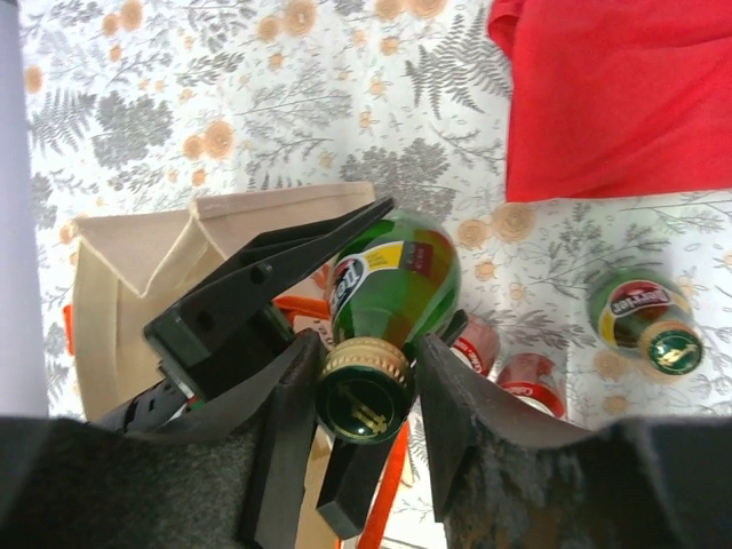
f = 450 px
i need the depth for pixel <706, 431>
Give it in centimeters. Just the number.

3.3

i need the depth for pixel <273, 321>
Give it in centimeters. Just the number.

23.3

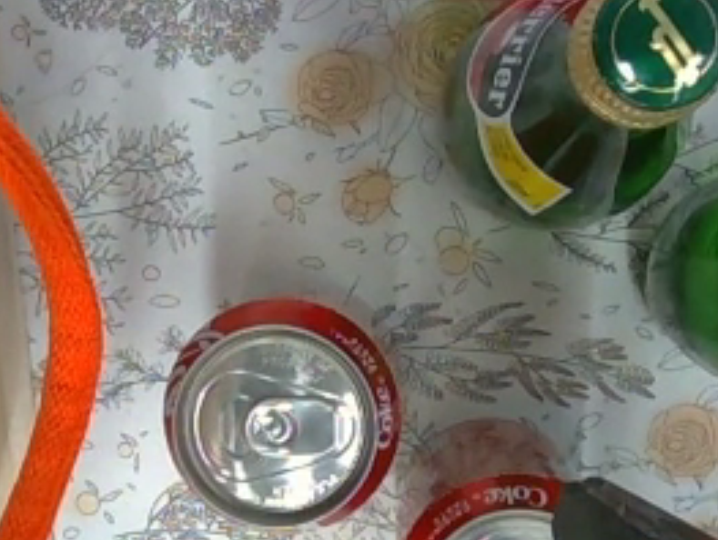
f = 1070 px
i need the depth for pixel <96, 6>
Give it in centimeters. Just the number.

39.0

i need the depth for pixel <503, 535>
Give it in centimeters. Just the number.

27.7

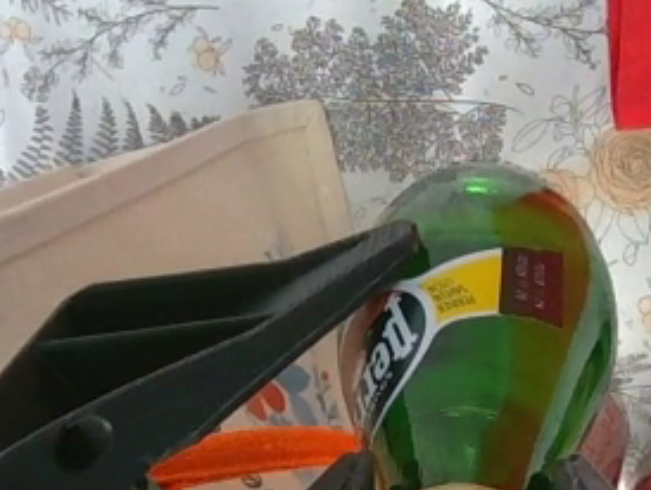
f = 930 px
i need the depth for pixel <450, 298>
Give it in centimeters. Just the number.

17.7

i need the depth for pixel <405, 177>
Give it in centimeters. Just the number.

45.1

